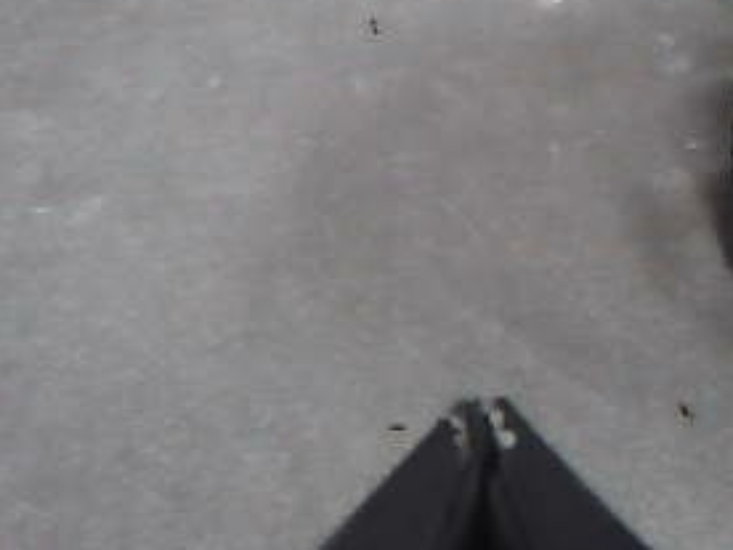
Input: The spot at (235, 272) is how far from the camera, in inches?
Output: 14.6 inches.
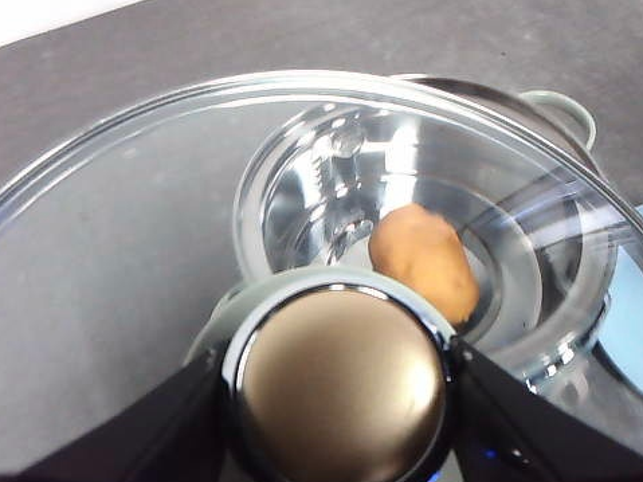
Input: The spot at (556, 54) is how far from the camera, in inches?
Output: 25.3 inches.
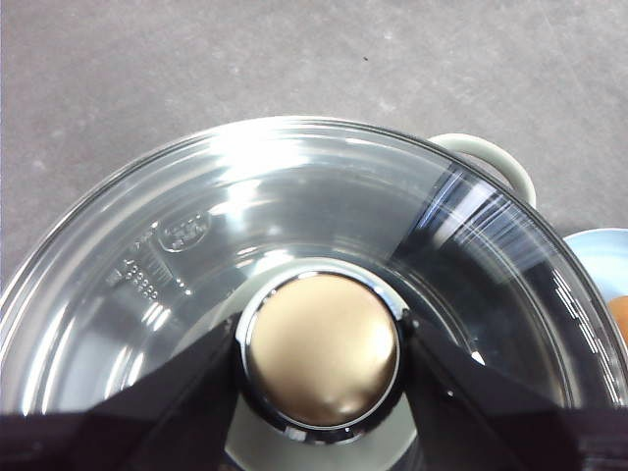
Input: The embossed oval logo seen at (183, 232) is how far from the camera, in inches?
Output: 7.2 inches.
